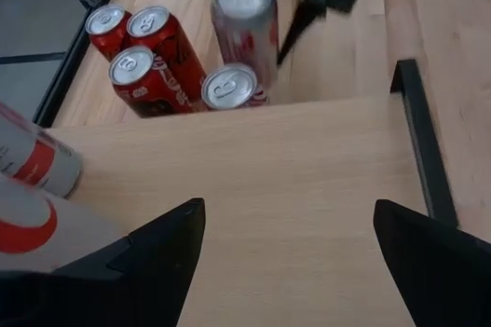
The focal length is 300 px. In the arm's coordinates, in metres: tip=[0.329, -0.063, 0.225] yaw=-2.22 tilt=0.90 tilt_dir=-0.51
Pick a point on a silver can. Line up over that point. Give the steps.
Silver can: pixel (8, 143)
Going straight down, the gripper lands at: (306, 265)
Offset right in the picture ≈ -0.175 m
Offset up in the picture ≈ 0.065 m
Picture right, in the arm's axes = (cos(yaw), sin(yaw)) = (cos(-2.22), sin(-2.22)) = (-0.605, -0.797)
Picture up, in the arm's axes = (-sin(yaw), cos(yaw)) = (0.797, -0.605)
Move = offset right · picture right + offset up · picture up = -0.175 · (-0.605, -0.797) + 0.065 · (0.797, -0.605) = (0.158, 0.100) m
Goal = tip + move = (0.329, -0.063) + (0.158, 0.100) = (0.487, 0.037) m
Distance to move = √(0.158² + 0.100²) = 0.187 m
Lined up before moving (within 0.02 m)? 0.187 ≥ 0.02, so no
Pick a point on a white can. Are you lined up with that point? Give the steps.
White can: pixel (32, 232)
Going straight down, the gripper lands at: (306, 265)
Offset right in the picture ≈ -0.115 m
Offset up in the picture ≈ 0.002 m
Picture right, in the arm's axes = (cos(yaw), sin(yaw)) = (cos(-2.22), sin(-2.22)) = (-0.605, -0.797)
Picture up, in the arm's axes = (-sin(yaw), cos(yaw)) = (0.797, -0.605)
Move = offset right · picture right + offset up · picture up = -0.115 · (-0.605, -0.797) + 0.002 · (0.797, -0.605) = (0.071, 0.090) m
Goal = tip + move = (0.329, -0.063) + (0.071, 0.090) = (0.400, 0.027) m
Distance to move = √(0.071² + 0.090²) = 0.115 m
Lined up (within 0.02 m)? 0.115 ≥ 0.02, so no
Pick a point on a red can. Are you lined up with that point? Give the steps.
Red can: pixel (106, 22)
Going straight down, the gripper lands at: (306, 265)
Offset right in the picture ≈ -0.226 m
Offset up in the picture ≈ 0.302 m
Picture right, in the arm's axes = (cos(yaw), sin(yaw)) = (cos(-2.22), sin(-2.22)) = (-0.605, -0.797)
Picture up, in the arm's axes = (-sin(yaw), cos(yaw)) = (0.797, -0.605)
Move = offset right · picture right + offset up · picture up = -0.226 · (-0.605, -0.797) + 0.302 · (0.797, -0.605) = (0.377, -0.003) m
Goal = tip + move = (0.329, -0.063) + (0.377, -0.003) = (0.706, -0.066) m
Distance to move = √(0.377² + (-0.003)²) = 0.377 m
Lined up (within 0.02 m)? 0.377 ≥ 0.02, so no
